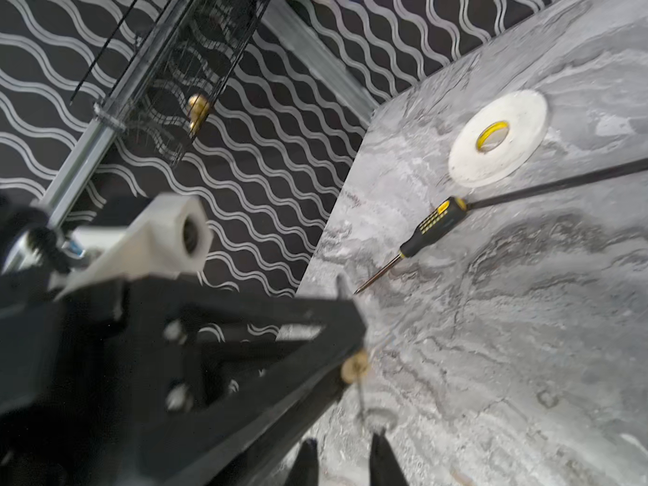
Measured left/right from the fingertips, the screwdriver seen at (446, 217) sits five inches to the right.
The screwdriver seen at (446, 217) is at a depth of fourteen inches.
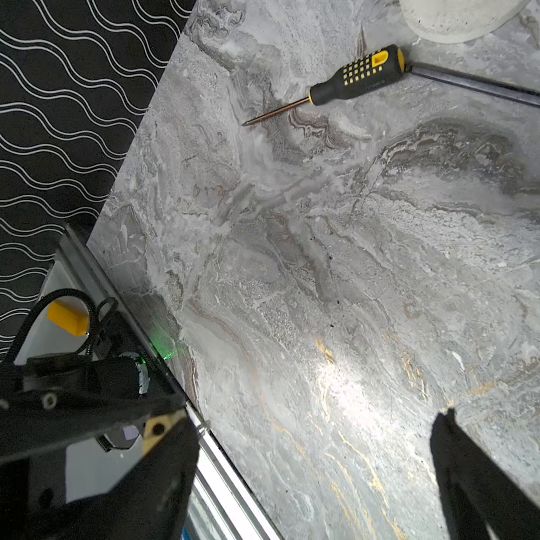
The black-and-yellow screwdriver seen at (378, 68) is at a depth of eleven inches.
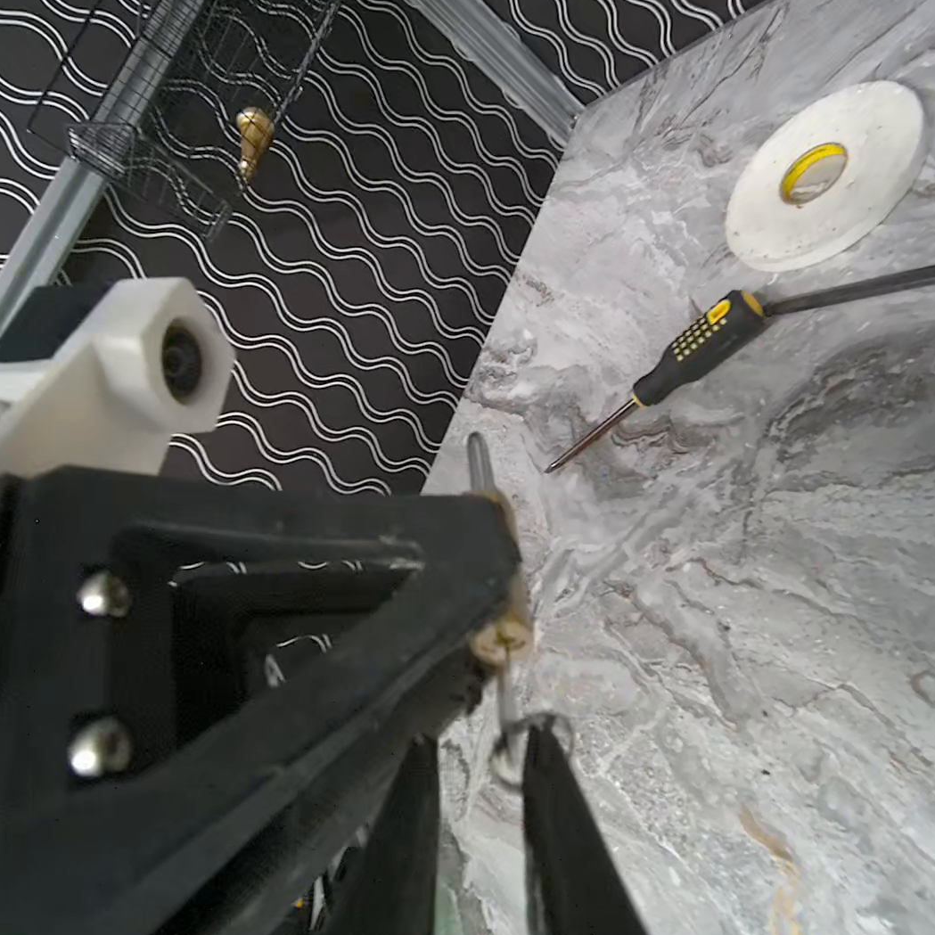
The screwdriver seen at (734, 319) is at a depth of fourteen inches.
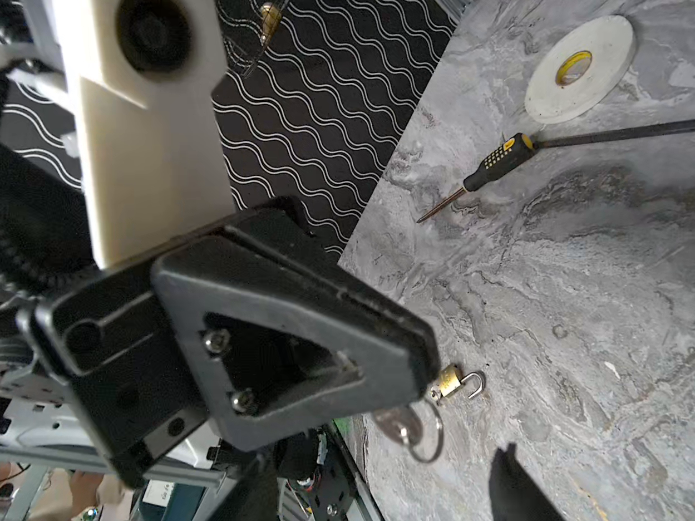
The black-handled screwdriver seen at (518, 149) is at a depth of sixteen inches.
